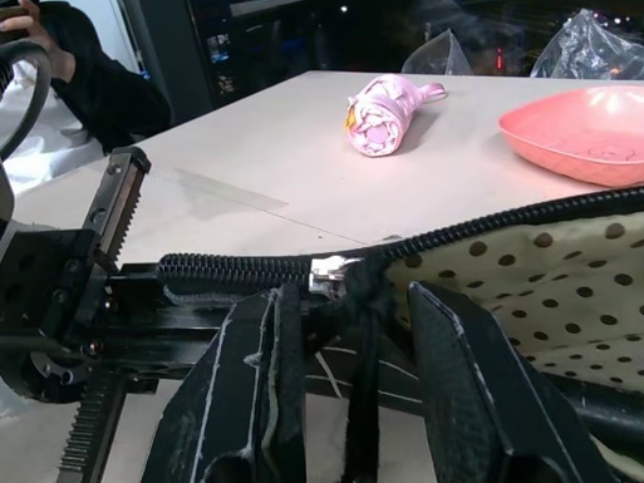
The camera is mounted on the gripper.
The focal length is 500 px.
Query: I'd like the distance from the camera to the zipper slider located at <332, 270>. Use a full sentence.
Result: The estimated depth of the zipper slider located at <332, 270> from the camera is 97 millimeters.
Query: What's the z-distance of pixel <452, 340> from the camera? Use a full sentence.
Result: From the viewpoint of this photo, pixel <452, 340> is 75 millimeters away.
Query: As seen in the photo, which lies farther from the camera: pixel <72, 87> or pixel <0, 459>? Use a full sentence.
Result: Measured from the camera, the farther of pixel <72, 87> and pixel <0, 459> is pixel <72, 87>.
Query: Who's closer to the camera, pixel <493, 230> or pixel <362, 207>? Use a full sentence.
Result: Looking at pixel <493, 230> and pixel <362, 207>, what sits nearer the lens is pixel <493, 230>.
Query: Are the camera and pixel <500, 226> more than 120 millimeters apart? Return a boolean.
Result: False
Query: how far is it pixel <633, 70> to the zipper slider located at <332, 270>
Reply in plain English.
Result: Straight-line distance, pixel <633, 70> to the zipper slider located at <332, 270>: 933 millimeters.
